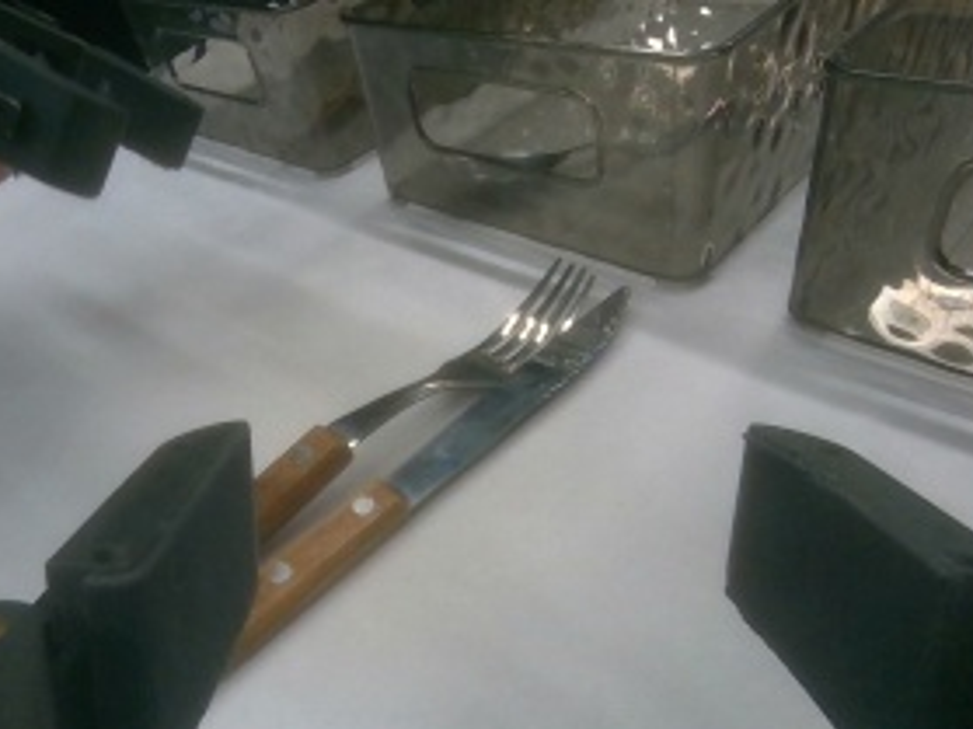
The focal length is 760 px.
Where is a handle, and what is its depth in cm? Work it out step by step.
Location: (336, 545)
Endpoints: (287, 546), (324, 588)
Size in the image = sqrt((324 - 287)**2 + (588 - 546)**2) = 56 px
Real size ~ 1.4 cm
Distance = focal length * real size / size in the image = 760 * 1.4 / 56 = 19.0 cm
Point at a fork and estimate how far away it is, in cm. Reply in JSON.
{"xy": [315, 462], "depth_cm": 19.8}
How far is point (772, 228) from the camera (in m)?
0.269
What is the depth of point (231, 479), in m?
0.086
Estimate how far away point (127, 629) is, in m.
0.063
